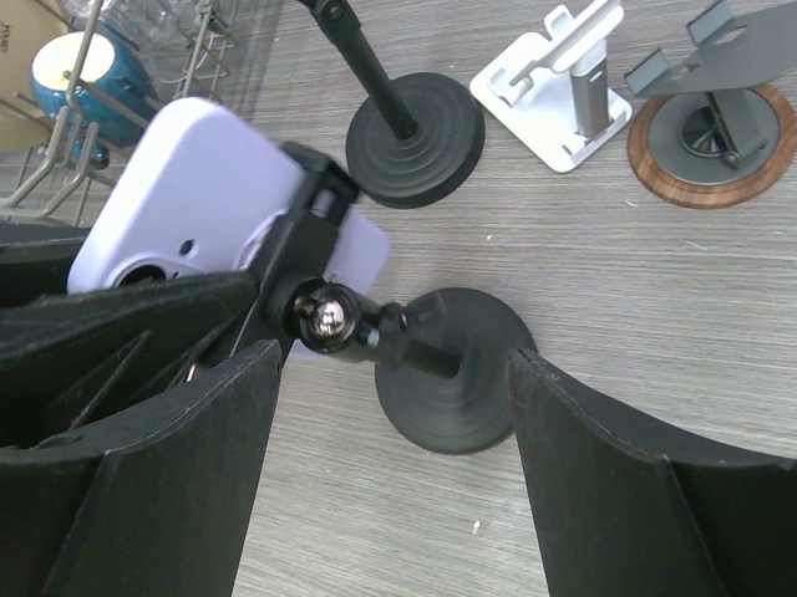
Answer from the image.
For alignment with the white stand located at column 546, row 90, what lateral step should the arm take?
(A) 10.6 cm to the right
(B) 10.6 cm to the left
(A) 10.6 cm to the right
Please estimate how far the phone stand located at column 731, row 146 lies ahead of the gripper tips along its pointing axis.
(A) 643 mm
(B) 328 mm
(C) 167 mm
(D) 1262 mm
(C) 167 mm
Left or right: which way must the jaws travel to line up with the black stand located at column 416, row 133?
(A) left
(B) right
(B) right
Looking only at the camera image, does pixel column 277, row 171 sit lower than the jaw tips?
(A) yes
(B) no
(B) no
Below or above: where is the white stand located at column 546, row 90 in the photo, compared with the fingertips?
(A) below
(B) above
(B) above
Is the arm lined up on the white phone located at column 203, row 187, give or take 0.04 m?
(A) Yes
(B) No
(B) No
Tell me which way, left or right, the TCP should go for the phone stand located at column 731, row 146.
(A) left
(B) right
(B) right
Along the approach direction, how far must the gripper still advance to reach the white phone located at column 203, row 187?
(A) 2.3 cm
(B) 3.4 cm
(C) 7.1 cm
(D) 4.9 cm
(B) 3.4 cm
